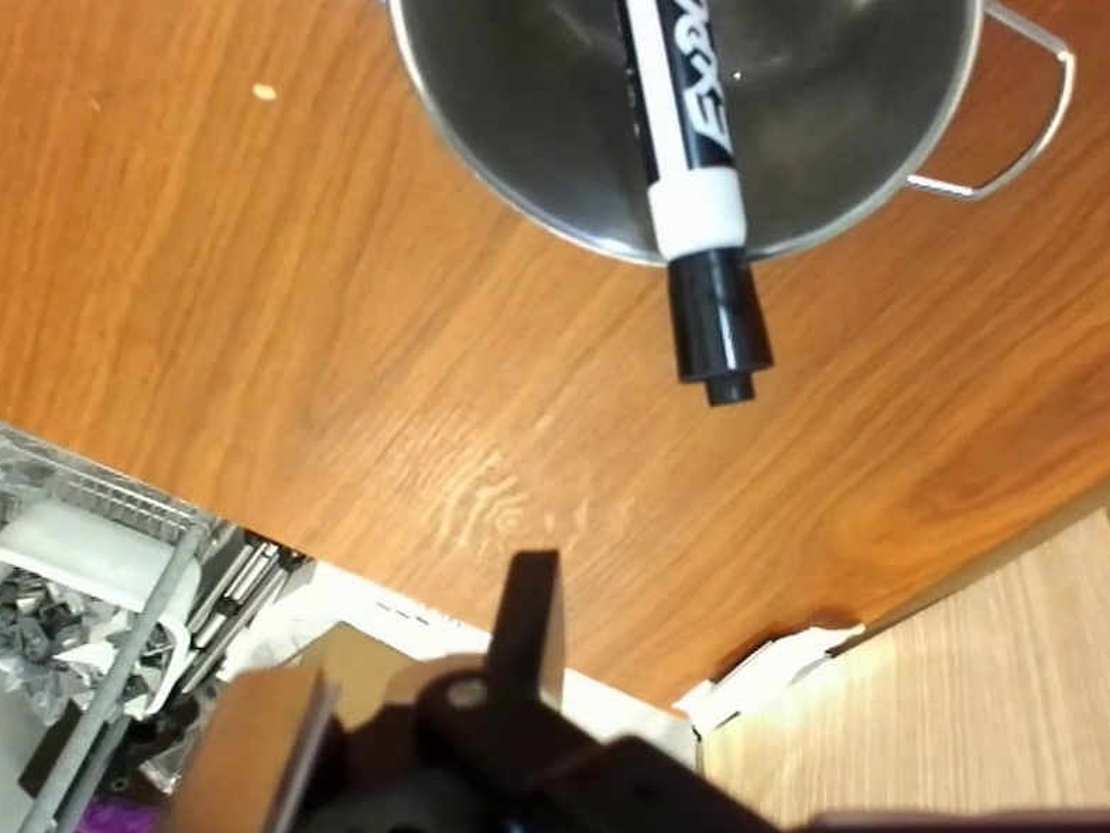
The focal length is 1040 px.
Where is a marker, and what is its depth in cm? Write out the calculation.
Position in the image: (664, 9)
Edges: (648, 183), (735, 168)
Size in the image = sqrt((735 - 648)^2 + (183 - 168)^2) = 88 px
True size: about 1.6 cm
Depth = focal length * true size / size in the image = 1040 * 1.6 / 88 = 18.9 cm
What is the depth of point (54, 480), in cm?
149.7
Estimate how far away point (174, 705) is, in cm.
174.6
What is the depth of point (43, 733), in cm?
159.1
